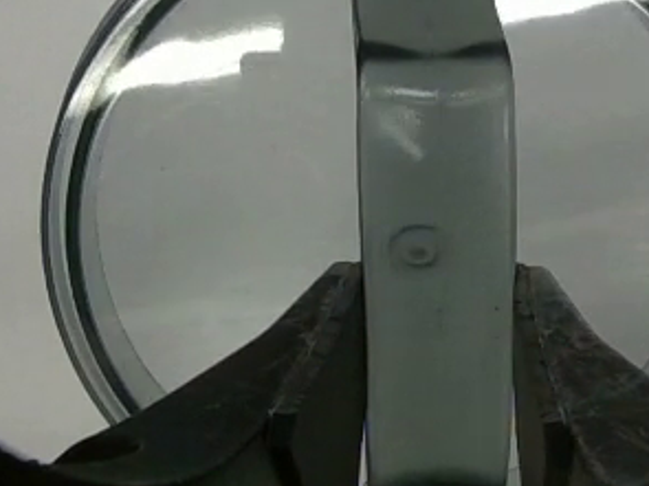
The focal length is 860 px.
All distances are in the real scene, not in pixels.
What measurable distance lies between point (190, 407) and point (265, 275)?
9.2 centimetres

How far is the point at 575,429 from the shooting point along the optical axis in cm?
7.6

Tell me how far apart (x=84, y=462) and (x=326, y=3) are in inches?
4.34

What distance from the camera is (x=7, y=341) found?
0.44 metres

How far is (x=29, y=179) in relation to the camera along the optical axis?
44.6 cm

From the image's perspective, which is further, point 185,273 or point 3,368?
point 3,368

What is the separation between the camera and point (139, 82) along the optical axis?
6.59 inches

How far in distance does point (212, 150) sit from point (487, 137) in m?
0.07

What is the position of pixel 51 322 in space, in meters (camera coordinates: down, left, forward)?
(0.036, 0.126, 0.436)

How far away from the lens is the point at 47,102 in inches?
17.70

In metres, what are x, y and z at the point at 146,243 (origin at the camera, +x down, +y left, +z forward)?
(0.000, 0.034, 0.177)

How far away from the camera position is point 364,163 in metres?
0.13

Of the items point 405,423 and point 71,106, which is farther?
point 71,106

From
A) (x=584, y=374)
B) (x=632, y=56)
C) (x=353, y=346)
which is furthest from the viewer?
(x=632, y=56)

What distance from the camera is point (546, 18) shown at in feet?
0.53

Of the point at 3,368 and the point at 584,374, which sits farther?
the point at 3,368

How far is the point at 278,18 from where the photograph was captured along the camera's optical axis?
164 mm

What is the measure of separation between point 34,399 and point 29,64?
163mm

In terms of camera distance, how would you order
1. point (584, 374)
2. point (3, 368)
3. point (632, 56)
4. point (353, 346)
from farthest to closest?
point (3, 368)
point (632, 56)
point (353, 346)
point (584, 374)

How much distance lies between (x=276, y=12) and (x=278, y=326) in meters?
0.07

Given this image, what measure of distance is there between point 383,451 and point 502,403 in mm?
21

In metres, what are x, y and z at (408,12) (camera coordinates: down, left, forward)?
(-0.037, -0.014, 0.137)

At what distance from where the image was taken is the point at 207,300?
0.597 ft
